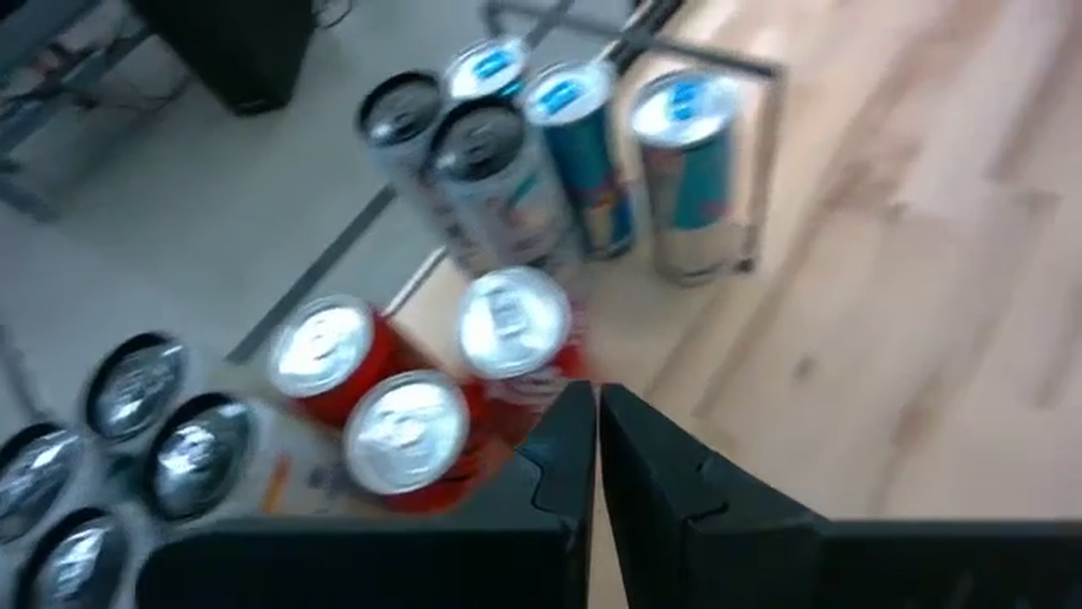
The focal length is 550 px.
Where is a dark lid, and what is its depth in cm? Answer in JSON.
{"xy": [403, 102], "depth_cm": 29.5}
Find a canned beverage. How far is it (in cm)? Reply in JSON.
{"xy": [519, 330], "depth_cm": 24.5}
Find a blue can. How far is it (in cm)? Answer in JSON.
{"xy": [568, 92], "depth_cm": 29.5}
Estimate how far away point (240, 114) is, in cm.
221.9
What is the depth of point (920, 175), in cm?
41.3
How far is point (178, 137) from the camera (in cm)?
227.5
